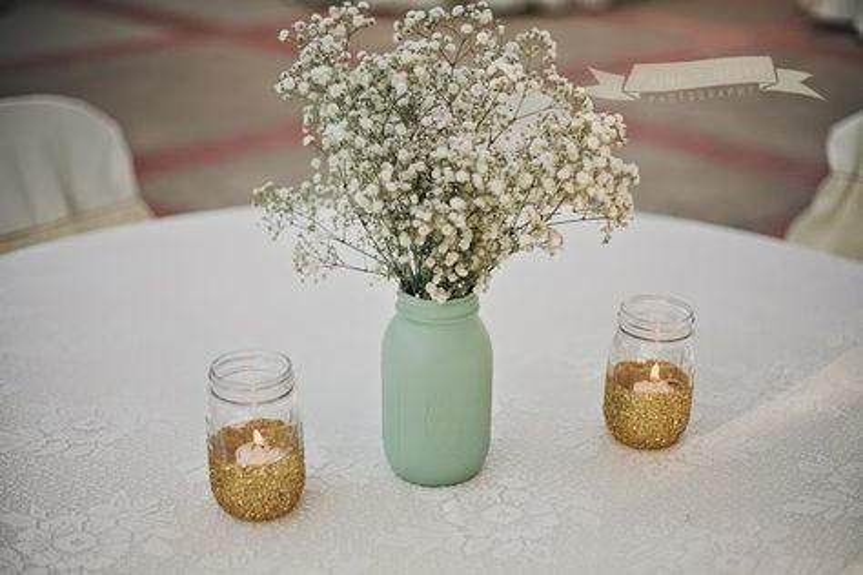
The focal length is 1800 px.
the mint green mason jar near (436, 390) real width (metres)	0.09
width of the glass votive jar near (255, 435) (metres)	0.08
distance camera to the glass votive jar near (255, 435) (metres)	1.52
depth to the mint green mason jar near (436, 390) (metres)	1.52
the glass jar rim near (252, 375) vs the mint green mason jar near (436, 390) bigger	mint green mason jar
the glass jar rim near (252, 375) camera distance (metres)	1.55
